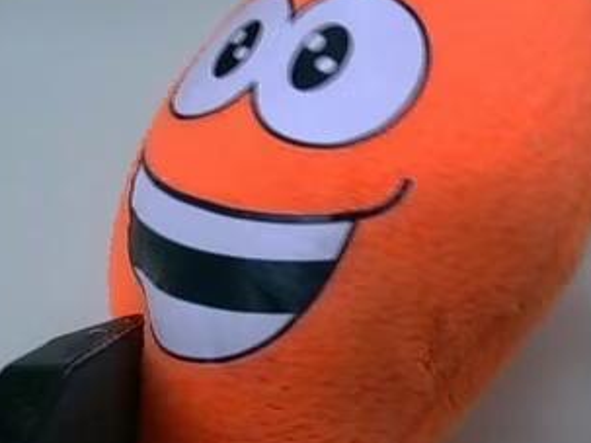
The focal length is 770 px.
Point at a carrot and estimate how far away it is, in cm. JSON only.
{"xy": [379, 174], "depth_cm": 8.6}
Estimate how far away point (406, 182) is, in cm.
8.5
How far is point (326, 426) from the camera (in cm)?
8.4
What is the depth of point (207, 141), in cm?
9.7
